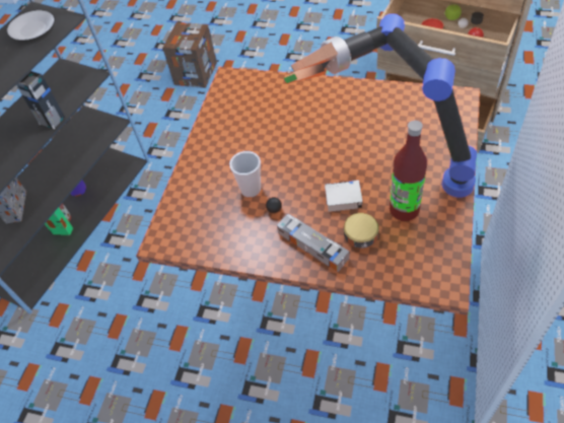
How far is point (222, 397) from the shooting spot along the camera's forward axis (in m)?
2.081

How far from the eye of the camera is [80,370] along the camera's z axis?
2.189m

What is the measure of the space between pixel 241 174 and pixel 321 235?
0.249 meters

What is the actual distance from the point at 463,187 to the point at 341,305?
0.929 metres

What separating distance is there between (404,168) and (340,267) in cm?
27.6

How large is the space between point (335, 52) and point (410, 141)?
272 millimetres

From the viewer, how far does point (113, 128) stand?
2533mm

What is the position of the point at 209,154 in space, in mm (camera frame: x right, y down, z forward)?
(-204, -161, 1640)

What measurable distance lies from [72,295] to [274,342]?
2.835ft

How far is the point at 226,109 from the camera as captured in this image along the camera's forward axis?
1.743m

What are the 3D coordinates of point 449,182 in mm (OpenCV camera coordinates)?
(423, -74, 1463)

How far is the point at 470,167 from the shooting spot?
138.3 centimetres

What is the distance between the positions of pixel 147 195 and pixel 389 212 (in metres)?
1.485

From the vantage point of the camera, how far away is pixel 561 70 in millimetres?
1366

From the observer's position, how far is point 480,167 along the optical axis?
257.3 cm

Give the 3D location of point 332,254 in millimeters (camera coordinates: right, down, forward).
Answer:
(119, 100, 1370)

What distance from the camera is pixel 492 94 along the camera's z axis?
239.3cm

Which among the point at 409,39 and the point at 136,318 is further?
the point at 136,318

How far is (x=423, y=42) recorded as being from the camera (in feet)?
7.581
